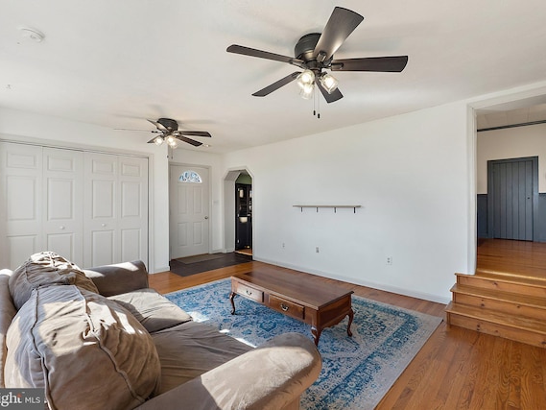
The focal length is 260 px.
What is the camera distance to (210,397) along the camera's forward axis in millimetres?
937

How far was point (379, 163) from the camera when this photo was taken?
158 inches

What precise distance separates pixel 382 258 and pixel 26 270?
13.1 feet

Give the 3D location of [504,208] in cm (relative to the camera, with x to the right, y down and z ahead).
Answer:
(506, 9, 551)

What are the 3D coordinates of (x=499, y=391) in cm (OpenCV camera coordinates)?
(164, 134, 182)

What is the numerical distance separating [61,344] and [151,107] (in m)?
3.41

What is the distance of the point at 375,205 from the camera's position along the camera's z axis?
4067 millimetres

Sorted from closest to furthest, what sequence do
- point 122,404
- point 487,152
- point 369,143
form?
point 122,404, point 369,143, point 487,152

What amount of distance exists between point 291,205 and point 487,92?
11.5ft

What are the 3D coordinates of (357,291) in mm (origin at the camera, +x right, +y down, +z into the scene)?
(1296, 1318, 3949)

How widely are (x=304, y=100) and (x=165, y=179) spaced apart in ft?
10.7

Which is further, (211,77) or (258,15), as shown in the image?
(211,77)

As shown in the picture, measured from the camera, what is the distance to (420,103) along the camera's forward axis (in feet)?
11.0

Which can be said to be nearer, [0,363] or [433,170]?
[0,363]

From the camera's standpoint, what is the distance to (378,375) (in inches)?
79.8

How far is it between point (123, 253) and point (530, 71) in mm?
6184

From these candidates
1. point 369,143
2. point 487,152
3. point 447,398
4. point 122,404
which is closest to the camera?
point 122,404

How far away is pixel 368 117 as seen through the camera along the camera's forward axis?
3961mm

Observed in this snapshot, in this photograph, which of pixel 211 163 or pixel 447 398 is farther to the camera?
pixel 211 163

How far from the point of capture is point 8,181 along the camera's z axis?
3.86 metres

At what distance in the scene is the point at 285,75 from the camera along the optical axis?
2677 mm

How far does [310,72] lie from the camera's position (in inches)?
79.2

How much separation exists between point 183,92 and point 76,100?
1.45 m
